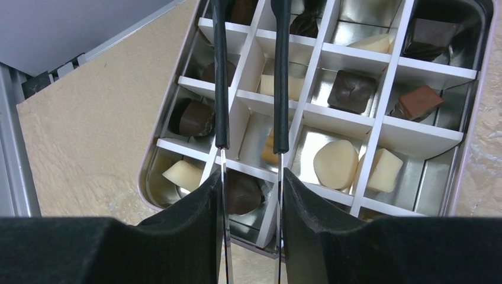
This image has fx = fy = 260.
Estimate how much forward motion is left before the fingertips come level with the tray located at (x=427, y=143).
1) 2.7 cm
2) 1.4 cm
2
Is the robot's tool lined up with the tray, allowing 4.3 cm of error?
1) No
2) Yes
1
